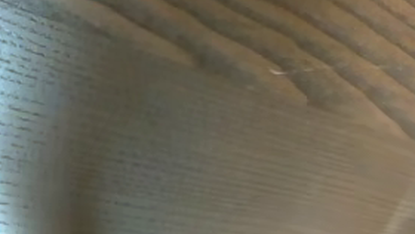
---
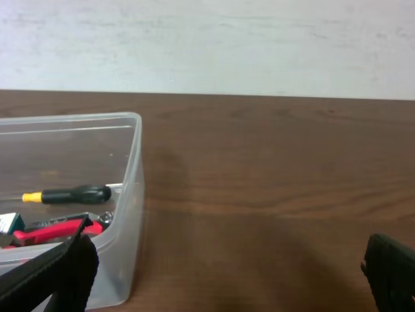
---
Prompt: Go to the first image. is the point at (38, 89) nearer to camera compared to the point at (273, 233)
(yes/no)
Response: yes

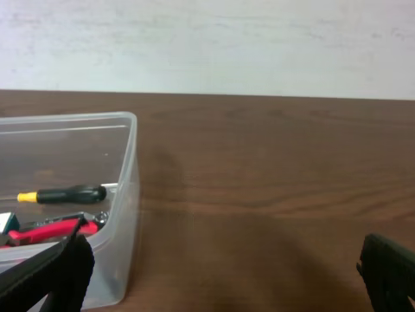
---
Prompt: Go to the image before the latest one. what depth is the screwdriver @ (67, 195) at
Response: Maybe 340 mm.

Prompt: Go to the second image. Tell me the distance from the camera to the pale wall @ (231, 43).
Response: Around 549 mm.

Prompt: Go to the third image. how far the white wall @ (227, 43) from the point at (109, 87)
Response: I get 272 mm.

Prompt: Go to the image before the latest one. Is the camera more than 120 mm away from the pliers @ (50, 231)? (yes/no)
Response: yes

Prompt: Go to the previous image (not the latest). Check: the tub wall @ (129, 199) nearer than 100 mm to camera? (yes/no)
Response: no

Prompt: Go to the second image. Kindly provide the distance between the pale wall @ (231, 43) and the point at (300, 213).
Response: That's roughly 372 mm.

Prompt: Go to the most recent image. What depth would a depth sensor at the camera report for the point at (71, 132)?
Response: Its depth is about 323 mm.

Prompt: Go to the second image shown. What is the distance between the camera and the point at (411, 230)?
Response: 296 mm from the camera.

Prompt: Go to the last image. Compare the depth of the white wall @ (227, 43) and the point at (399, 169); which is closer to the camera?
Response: Pretty sure it's the point at (399, 169).

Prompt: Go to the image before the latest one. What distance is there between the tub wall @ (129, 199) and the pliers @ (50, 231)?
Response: Roughly 103 mm.

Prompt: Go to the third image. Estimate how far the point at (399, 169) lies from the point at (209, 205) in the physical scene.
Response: About 283 mm apart.

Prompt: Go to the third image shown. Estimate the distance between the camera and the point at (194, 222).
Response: The camera is 320 mm from the point at (194, 222).

